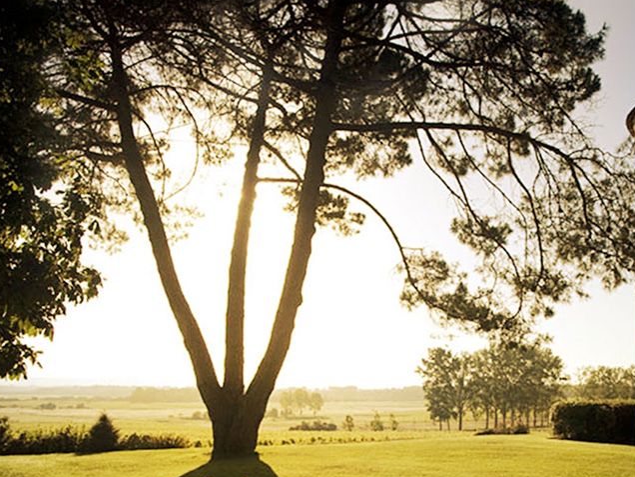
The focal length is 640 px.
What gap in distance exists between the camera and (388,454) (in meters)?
16.3

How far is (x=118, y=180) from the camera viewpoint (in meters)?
20.6

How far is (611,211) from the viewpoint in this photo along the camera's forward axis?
14.9 metres

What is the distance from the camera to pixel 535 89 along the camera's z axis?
49.7 ft

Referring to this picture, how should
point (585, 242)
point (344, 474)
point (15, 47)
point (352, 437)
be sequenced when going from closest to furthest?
point (15, 47), point (344, 474), point (585, 242), point (352, 437)

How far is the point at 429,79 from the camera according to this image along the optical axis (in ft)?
53.5

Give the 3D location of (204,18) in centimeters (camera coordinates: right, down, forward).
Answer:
(-227, -449, 1346)

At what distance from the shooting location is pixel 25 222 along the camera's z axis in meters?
6.81

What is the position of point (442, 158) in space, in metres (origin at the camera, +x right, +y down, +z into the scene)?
(3.54, -2.25, 17.77)

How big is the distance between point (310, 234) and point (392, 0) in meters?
6.14

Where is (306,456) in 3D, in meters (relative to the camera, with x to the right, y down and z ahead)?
(-0.25, 5.42, 16.08)

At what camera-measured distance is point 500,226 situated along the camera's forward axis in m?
16.2

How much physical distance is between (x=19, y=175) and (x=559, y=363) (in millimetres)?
64721

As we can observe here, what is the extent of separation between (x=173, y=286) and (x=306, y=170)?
4.51 metres

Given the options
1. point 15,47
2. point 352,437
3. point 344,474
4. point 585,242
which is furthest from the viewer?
point 352,437

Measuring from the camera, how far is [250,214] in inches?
708

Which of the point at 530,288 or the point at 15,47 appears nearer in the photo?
the point at 15,47

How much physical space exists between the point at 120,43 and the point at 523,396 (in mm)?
56518

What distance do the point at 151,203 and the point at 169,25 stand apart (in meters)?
4.79

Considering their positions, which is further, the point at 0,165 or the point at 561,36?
the point at 561,36

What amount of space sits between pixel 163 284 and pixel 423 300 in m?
6.86

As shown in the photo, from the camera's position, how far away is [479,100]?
54.5 feet
